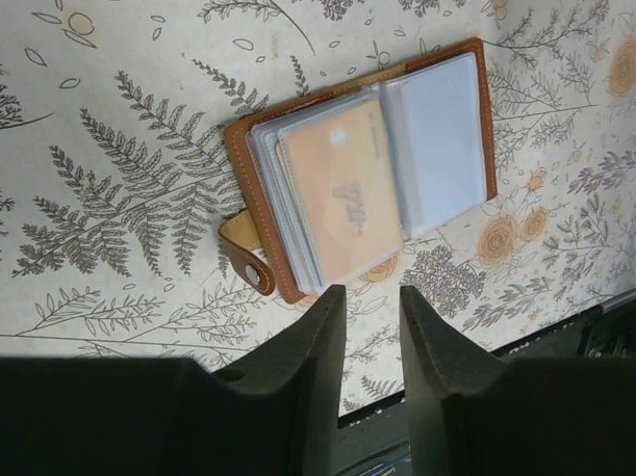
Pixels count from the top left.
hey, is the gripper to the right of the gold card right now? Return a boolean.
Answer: true
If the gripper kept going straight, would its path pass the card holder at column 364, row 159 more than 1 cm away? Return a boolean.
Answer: true
